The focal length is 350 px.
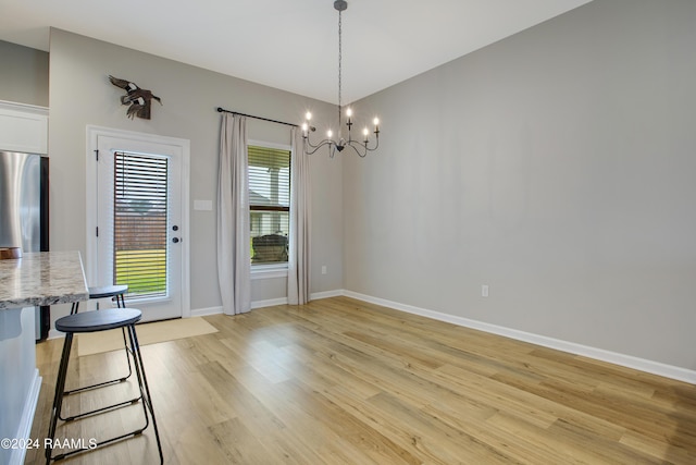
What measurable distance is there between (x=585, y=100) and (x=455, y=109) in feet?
4.53

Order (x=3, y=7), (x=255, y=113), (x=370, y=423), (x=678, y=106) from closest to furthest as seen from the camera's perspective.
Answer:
(x=370, y=423), (x=678, y=106), (x=3, y=7), (x=255, y=113)

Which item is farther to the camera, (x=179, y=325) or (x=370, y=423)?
(x=179, y=325)

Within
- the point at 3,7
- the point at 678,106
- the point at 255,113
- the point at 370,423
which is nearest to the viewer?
the point at 370,423

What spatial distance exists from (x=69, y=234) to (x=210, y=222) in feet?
4.78

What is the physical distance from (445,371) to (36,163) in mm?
4295

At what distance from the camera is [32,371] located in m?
2.31

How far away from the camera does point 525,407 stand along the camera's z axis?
2.26 m

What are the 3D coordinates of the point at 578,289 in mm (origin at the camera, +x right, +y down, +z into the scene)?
(2119, 521, 3188)

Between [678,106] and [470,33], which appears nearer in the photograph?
[678,106]

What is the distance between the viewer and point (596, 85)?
3057 millimetres

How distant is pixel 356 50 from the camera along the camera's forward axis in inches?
156

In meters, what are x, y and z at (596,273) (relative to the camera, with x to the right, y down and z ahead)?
(2.21, 0.37, 3.08)

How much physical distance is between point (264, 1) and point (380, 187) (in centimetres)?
278

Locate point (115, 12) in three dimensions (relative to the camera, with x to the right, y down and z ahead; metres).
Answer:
(-2.20, -2.08, 3.27)

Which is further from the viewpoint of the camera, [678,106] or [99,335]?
[99,335]

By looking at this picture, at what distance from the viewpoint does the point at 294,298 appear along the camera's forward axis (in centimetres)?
514

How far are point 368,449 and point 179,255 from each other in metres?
3.42

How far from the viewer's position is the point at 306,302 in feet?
17.1

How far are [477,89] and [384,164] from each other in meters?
1.62

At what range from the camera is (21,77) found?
12.6 feet

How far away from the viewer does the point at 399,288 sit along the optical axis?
488 centimetres

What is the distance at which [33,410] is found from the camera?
6.89 ft
